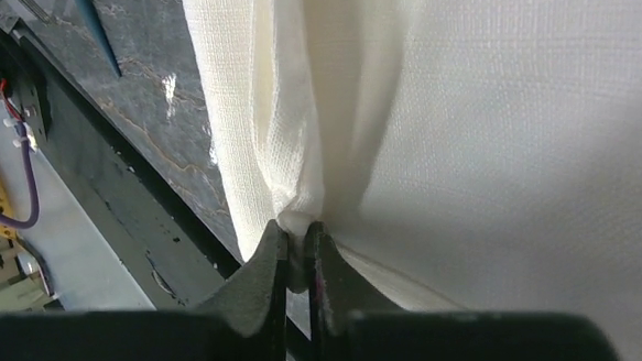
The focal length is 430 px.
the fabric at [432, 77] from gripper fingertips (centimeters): 7
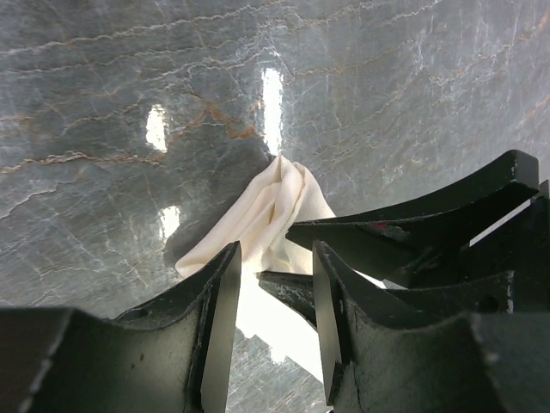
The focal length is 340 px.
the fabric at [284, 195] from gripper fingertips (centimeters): 5
